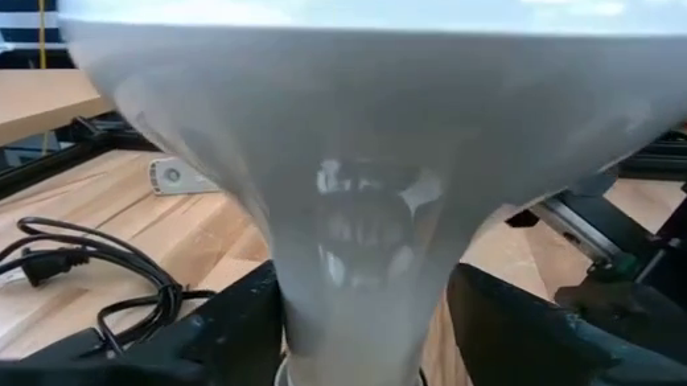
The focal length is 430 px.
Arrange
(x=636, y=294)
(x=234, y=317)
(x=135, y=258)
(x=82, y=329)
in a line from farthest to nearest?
(x=135, y=258), (x=82, y=329), (x=636, y=294), (x=234, y=317)

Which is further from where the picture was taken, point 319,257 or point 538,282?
point 538,282

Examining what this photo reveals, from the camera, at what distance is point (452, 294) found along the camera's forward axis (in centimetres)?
9.9

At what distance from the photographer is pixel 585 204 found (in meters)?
0.164

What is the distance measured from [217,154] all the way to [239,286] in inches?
1.29

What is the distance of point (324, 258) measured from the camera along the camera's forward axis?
0.248 ft

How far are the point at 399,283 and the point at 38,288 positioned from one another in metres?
0.317

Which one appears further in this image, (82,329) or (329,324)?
(82,329)

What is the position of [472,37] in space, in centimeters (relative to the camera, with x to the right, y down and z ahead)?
(1.5, -1.8, 5.1)

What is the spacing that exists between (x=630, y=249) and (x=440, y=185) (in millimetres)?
138

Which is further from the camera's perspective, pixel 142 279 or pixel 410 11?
pixel 142 279

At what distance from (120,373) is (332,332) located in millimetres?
55

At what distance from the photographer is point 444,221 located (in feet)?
0.232

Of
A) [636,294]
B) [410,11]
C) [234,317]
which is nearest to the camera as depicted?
[410,11]

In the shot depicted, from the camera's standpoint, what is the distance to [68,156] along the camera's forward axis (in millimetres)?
516

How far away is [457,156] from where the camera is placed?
6.1 cm

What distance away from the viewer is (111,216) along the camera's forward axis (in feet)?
1.308

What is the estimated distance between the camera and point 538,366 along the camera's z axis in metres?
0.067

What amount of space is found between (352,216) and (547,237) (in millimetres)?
329

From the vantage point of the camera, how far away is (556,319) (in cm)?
7.3

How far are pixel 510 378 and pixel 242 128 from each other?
6.1 centimetres

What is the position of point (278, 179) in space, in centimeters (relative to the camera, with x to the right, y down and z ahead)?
(-1.0, -0.2, 6.6)

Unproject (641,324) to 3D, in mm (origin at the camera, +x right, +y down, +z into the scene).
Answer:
(102, 45, 152)
